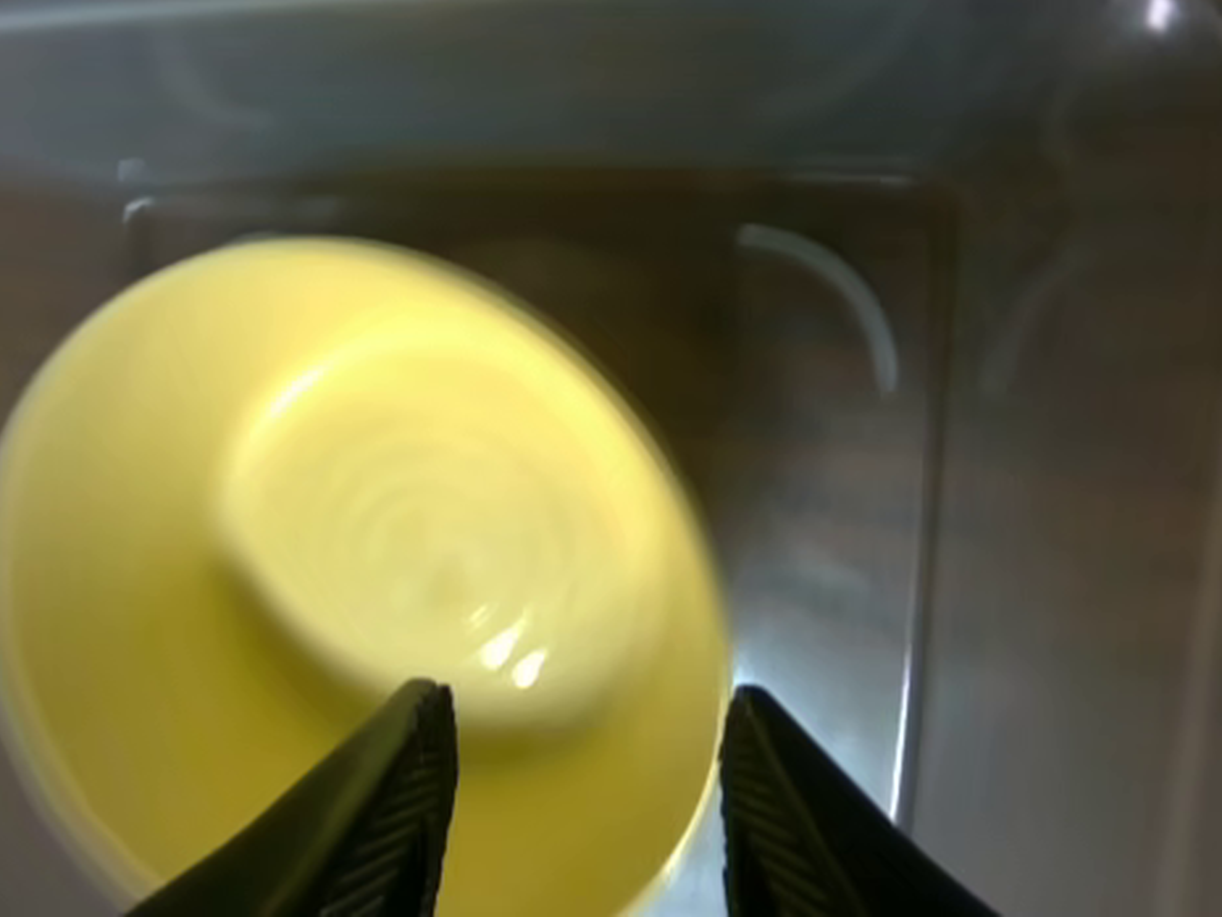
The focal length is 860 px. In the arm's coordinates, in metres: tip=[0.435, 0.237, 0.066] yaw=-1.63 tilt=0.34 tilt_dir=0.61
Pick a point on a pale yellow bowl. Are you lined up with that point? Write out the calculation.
Pale yellow bowl: at (174, 689)
Going straight down, the gripper lands at: (648, 593)
Gap right in the image ~ -0.074 m
Gap up in the image ~ -0.013 m
Image right, in the arm's axes = (cos(yaw), sin(yaw)) = (cos(-1.63), sin(-1.63)) = (-0.059, -0.998)
Image up, in the arm's axes = (-sin(yaw), cos(yaw)) = (0.998, -0.059)
Move = gap right * image right + gap up * image up = -0.074 * (-0.059, -0.998) + (-0.013) * (0.998, -0.059) = (-0.009, 0.075) m
Target = tip + move = (0.435, 0.237) + (-0.009, 0.075) = (0.426, 0.312) m
Distance to move = sqrt((-0.009)**2 + 0.075**2) = 0.076 m
Lined up (within 0.02 m)? 0.076 >= 0.02, so no
